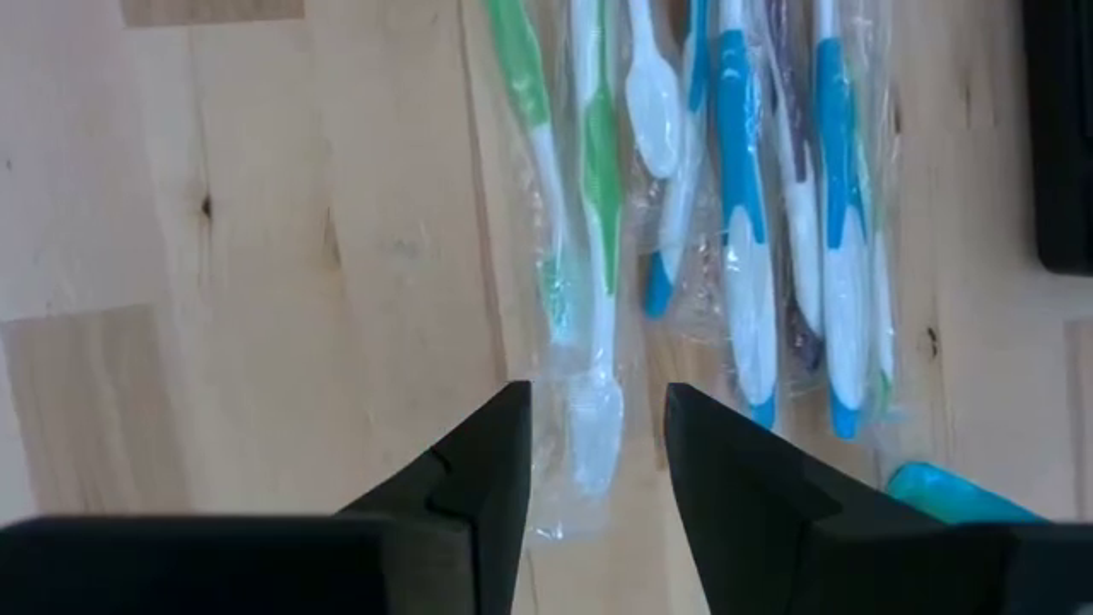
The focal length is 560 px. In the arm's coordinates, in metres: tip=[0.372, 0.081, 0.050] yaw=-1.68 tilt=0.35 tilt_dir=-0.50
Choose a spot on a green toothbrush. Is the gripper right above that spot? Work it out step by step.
Green toothbrush: at (602, 188)
Going straight down, the gripper lands at: (554, 362)
Offset right in the image ≈ 0.012 m
Offset up in the image ≈ 0.051 m
Image right, in the arm's axes = (cos(yaw), sin(yaw)) = (cos(-1.68), sin(-1.68)) = (-0.109, -0.994)
Image up, in the arm's axes = (-sin(yaw), cos(yaw)) = (0.994, -0.109)
Move = offset right × image right + offset up × image up = 0.012 × (-0.109, -0.994) + 0.051 × (0.994, -0.109) = (0.049, -0.017) m
Goal = tip + move = (0.372, 0.081) + (0.049, -0.017) = (0.421, 0.064) m
Length of the move = √(0.049² + (-0.017)²) = 0.052 m
Lined up (within 0.02 m)? 0.052 ≥ 0.02, so no
